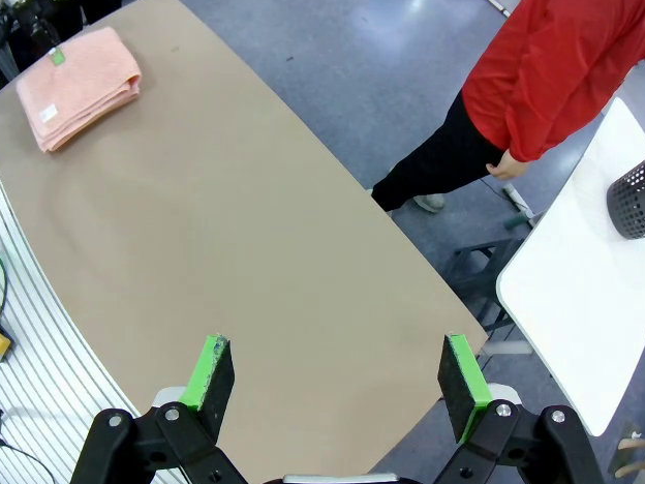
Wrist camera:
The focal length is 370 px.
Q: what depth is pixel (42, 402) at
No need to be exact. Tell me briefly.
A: In camera coordinates, pixel (42, 402) has a depth of 620 mm.
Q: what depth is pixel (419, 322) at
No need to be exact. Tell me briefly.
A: In camera coordinates, pixel (419, 322) has a depth of 700 mm.
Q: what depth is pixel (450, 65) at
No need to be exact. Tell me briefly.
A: In camera coordinates, pixel (450, 65) has a depth of 2133 mm.
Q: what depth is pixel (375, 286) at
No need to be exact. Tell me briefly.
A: In camera coordinates, pixel (375, 286) has a depth of 699 mm.
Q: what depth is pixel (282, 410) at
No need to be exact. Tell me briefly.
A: In camera coordinates, pixel (282, 410) has a depth of 608 mm.
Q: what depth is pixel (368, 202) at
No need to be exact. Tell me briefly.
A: In camera coordinates, pixel (368, 202) has a depth of 740 mm.
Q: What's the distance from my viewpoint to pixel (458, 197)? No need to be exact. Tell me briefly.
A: The distance between the lens and pixel (458, 197) is 1883 mm.
